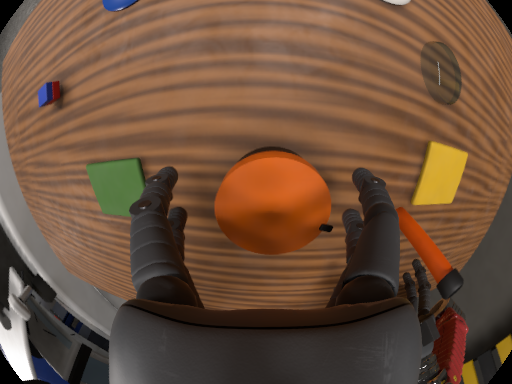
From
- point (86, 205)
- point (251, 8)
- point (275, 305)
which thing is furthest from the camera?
point (275, 305)

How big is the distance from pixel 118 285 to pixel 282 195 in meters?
0.563

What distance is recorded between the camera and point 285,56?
0.450 feet

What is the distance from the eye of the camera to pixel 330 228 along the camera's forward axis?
0.162 meters

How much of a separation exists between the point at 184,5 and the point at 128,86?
11.1 centimetres

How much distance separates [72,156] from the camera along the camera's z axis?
190 mm

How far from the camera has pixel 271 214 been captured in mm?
162

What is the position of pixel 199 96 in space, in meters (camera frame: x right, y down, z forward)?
(-0.057, -0.096, 0.159)

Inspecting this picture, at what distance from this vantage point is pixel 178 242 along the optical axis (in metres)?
0.109

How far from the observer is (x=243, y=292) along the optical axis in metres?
0.319

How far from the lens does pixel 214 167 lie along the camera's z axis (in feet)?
0.643

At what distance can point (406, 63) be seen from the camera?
119 millimetres

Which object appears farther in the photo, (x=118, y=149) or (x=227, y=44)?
(x=118, y=149)

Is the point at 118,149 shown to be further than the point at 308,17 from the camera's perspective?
Yes

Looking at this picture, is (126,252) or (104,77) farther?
(126,252)

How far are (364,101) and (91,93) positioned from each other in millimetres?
339

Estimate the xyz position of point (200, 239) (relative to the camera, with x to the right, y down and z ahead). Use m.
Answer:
(-0.081, 0.069, 0.251)

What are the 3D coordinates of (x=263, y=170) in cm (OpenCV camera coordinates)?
(0.6, -1.7, 14.2)

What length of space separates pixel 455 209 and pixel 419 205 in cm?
15.2

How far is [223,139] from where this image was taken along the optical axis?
18.1 cm

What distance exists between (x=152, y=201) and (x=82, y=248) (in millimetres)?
506

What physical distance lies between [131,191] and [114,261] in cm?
25.8

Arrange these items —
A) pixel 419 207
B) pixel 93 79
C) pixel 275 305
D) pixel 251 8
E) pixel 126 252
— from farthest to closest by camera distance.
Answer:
pixel 275 305, pixel 126 252, pixel 419 207, pixel 93 79, pixel 251 8
